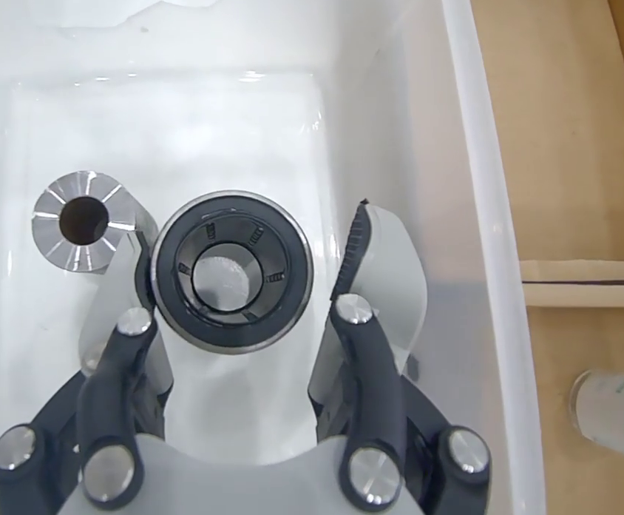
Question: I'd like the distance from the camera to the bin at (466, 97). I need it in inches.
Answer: 4.0 inches.

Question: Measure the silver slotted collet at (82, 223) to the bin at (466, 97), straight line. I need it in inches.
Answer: 5.3 inches.

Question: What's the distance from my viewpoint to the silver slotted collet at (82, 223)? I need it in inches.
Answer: 4.7 inches.

